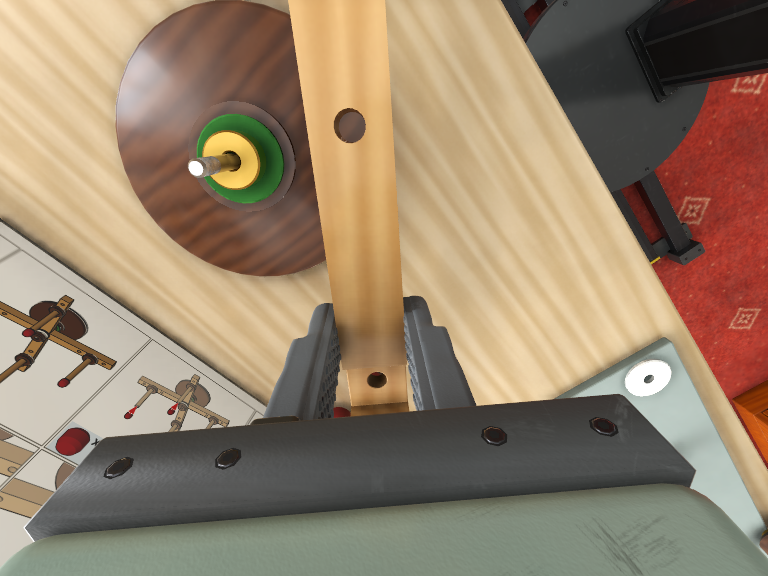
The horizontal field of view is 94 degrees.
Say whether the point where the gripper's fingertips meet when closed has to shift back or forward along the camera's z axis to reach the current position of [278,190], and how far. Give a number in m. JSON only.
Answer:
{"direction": "forward", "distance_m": 0.050}

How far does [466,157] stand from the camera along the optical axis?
0.24 m

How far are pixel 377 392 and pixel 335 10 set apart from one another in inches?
5.84

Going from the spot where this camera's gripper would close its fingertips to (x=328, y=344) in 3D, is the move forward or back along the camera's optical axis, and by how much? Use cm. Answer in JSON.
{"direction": "back", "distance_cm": 3.6}

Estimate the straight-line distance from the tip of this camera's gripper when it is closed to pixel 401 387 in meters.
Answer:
0.04

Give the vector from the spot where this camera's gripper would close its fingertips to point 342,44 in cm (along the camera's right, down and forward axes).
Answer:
(-0.7, -8.8, -5.6)

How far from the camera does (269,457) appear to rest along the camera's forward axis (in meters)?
0.07

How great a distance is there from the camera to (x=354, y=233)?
0.428 feet

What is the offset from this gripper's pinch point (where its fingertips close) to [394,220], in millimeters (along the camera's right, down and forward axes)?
(9, -39, -34)

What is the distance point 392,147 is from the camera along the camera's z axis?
11.9cm

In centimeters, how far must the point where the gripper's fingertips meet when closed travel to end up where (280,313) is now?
14.3

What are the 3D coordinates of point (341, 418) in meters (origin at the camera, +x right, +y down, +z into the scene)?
(-0.009, 0.027, 0.075)

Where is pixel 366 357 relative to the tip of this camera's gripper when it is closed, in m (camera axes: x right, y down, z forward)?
(-0.002, 0.016, -0.011)

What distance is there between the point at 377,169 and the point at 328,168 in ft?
0.06

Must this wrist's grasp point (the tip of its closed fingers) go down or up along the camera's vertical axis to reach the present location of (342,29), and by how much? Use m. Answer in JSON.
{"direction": "up", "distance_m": 0.091}

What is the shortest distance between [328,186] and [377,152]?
2.0 cm

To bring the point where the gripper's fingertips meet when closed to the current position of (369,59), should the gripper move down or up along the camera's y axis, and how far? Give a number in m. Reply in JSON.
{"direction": "up", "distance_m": 0.084}

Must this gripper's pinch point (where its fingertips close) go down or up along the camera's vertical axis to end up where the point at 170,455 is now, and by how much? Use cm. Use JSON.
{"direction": "down", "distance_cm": 1.8}

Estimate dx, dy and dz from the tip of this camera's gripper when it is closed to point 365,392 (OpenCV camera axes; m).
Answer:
(-0.003, 0.036, 0.008)

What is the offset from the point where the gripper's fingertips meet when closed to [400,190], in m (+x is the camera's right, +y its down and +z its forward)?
(0.017, -0.082, 0.085)
